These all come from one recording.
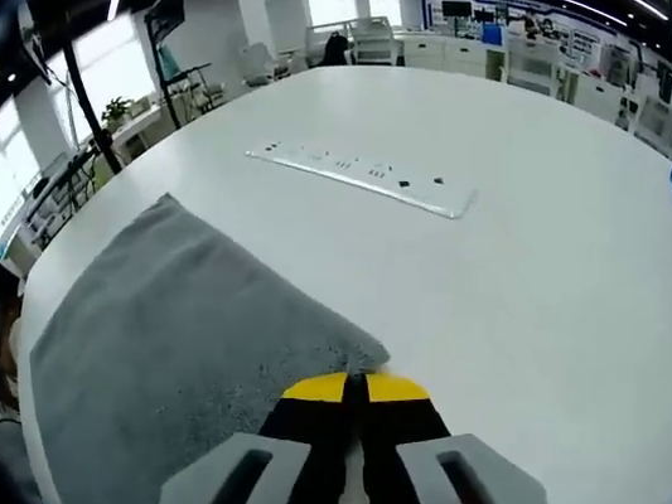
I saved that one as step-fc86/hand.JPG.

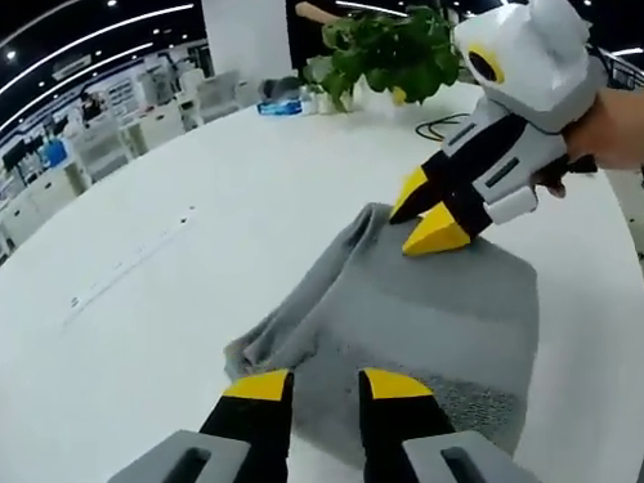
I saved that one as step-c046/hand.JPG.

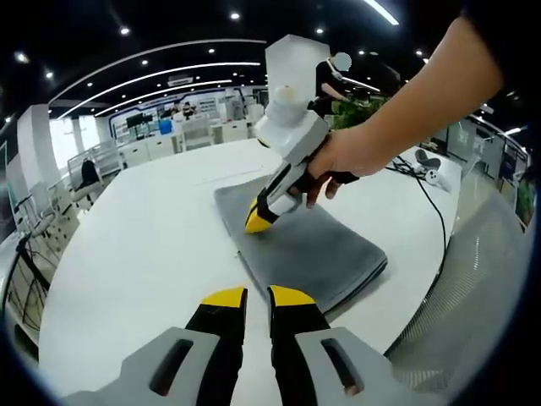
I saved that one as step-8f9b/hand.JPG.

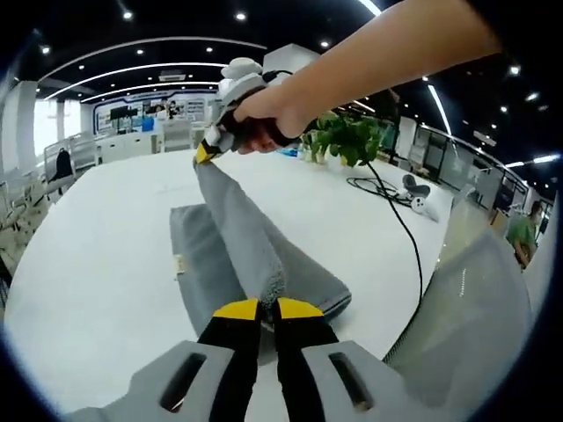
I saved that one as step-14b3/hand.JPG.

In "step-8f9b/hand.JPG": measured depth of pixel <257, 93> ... 199.8 in
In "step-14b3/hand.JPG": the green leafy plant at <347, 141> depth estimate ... 28.7 in
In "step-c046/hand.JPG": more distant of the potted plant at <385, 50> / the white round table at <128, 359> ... The potted plant
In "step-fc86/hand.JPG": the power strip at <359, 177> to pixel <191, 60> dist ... 191.3 in
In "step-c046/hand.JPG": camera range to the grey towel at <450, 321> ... 6.6 in
